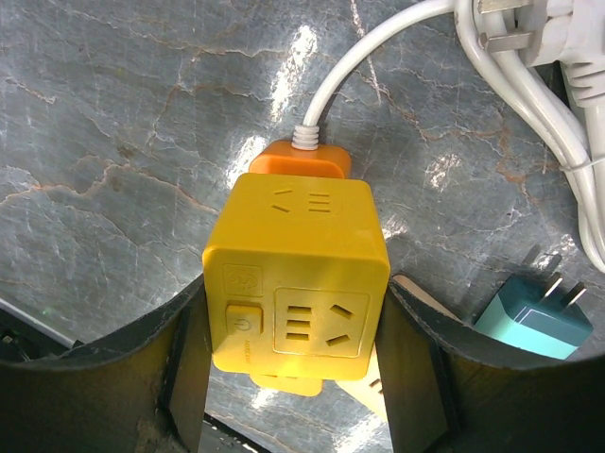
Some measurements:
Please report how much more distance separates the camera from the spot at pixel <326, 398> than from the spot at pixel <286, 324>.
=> Around 15.8 cm
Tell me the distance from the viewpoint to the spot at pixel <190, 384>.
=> Around 10.6 cm
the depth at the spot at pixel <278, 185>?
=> Around 15.0 cm
